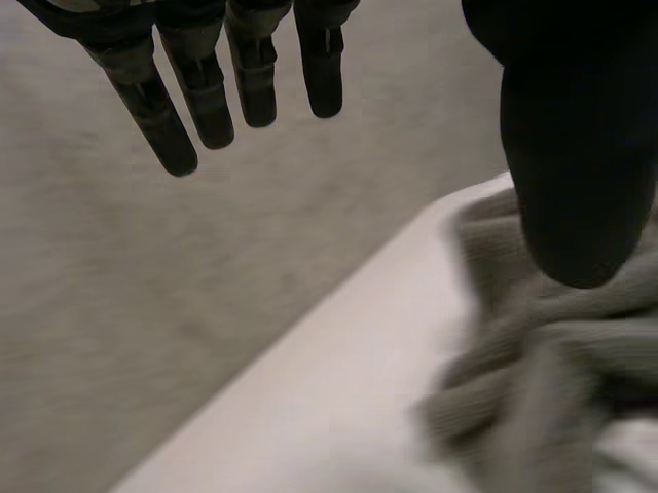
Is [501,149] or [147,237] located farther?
[501,149]

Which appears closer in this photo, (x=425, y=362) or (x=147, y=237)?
(x=425, y=362)

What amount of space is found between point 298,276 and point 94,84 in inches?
17.29

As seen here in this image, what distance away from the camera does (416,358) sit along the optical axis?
1.288 feet

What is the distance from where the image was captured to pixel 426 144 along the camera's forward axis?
97.6 centimetres

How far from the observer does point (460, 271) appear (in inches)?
20.22

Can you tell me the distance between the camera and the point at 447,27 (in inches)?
42.90

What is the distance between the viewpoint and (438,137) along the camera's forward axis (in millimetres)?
1003

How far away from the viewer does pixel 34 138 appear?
0.545 meters

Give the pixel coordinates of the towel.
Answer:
(556,370)

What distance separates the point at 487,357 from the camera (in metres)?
0.343

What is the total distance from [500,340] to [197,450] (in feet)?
1.241

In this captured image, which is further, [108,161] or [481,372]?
[108,161]

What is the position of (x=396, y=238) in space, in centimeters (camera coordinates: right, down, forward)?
(13.9, -2.4, 84.9)

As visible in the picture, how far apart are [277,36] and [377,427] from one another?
0.739 meters

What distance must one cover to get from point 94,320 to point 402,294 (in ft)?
1.397

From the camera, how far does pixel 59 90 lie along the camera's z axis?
0.569 m

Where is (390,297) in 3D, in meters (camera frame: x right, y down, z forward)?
(0.085, 0.067, 0.574)
